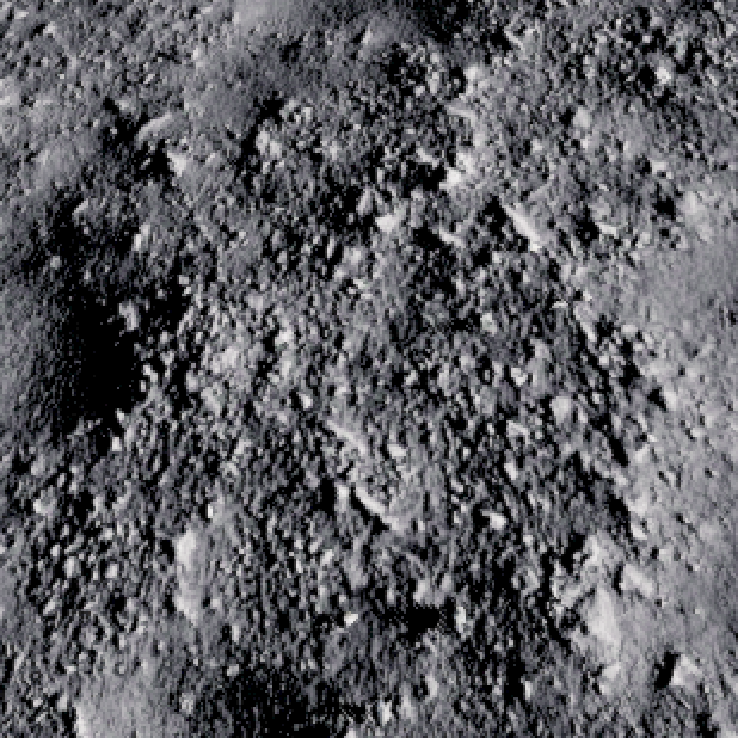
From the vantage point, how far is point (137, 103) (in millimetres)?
3062

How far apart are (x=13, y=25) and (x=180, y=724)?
10.5 feet

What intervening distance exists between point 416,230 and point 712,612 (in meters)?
1.40

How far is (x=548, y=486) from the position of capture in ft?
7.14

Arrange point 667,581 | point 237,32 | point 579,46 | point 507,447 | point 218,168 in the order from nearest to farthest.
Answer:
point 667,581
point 507,447
point 218,168
point 579,46
point 237,32

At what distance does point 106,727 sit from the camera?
1901mm

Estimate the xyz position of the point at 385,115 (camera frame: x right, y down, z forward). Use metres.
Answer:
(0.05, -0.98, 2.92)

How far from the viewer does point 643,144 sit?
2.77 m

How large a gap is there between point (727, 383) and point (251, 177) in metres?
1.70

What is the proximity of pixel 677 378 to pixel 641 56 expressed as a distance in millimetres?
1390

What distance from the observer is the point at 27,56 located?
3.28 m

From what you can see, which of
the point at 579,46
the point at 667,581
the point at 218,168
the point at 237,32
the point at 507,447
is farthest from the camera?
the point at 237,32

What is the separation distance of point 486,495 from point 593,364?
528mm

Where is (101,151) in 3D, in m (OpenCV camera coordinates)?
(-1.09, -0.88, 2.93)

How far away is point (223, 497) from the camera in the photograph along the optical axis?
219cm

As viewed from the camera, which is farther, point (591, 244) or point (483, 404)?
point (591, 244)

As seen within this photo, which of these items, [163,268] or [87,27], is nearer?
[163,268]

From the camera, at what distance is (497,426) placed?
2.27m

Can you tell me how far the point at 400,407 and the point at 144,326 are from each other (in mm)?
903

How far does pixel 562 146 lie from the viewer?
279 cm

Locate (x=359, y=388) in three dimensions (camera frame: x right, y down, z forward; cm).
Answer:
(-4, 5, 235)

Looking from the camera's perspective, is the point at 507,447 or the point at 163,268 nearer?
the point at 507,447

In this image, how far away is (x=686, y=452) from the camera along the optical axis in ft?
7.25
